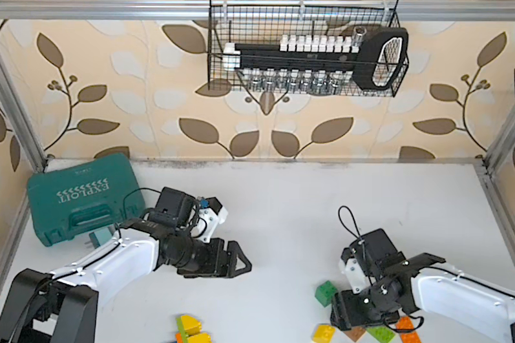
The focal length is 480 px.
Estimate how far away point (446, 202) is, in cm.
116.2
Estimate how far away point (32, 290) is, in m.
0.502
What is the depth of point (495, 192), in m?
1.215
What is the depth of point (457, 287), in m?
0.600
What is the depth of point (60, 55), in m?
1.033
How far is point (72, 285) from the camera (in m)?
0.520
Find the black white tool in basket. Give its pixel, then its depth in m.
(304, 62), 0.861 m
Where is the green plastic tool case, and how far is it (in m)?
(68, 203), 1.089 m
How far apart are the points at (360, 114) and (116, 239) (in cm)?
74.4
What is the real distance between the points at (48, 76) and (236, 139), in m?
0.460
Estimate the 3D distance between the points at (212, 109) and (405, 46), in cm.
46.8
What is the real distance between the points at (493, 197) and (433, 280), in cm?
68.9
